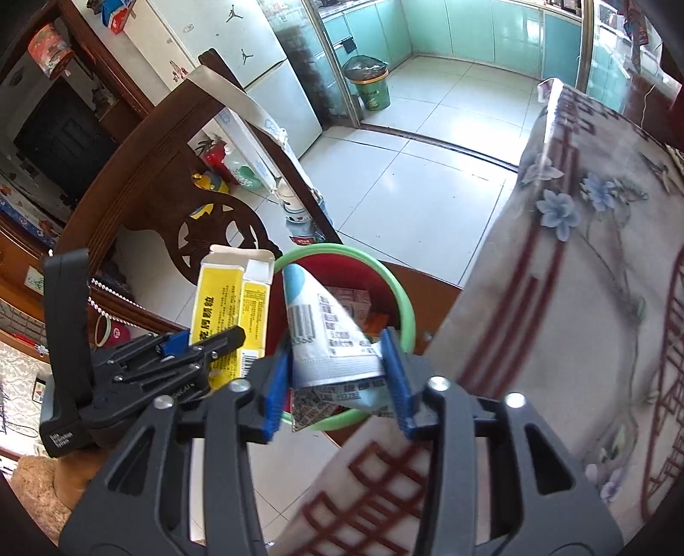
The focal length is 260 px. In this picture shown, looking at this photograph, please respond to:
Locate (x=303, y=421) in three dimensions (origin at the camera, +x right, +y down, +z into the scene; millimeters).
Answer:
(-20, 80, 120)

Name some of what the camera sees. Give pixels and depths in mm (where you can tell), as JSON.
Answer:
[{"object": "floral cloth", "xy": [576, 278]}, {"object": "bin", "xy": [404, 308], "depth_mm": 297}]

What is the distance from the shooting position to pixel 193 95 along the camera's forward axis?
0.277m

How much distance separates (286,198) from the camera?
1.779 ft

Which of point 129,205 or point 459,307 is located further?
point 129,205

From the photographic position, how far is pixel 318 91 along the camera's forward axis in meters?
1.441

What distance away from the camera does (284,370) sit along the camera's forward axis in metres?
0.090

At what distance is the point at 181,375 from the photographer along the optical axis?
0.380ft

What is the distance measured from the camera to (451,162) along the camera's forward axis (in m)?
1.197

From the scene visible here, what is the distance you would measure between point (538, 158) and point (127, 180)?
1.812 ft

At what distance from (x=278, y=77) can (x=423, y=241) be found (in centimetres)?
116.5

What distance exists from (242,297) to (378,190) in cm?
115.2

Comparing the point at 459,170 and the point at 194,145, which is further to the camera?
the point at 194,145

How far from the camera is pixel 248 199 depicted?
5.179 feet

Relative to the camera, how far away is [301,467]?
0.803m

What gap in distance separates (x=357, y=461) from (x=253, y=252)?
8.68 inches

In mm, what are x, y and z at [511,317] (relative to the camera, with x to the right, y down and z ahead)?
(144, 42, 186)

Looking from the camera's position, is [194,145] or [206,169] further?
[206,169]
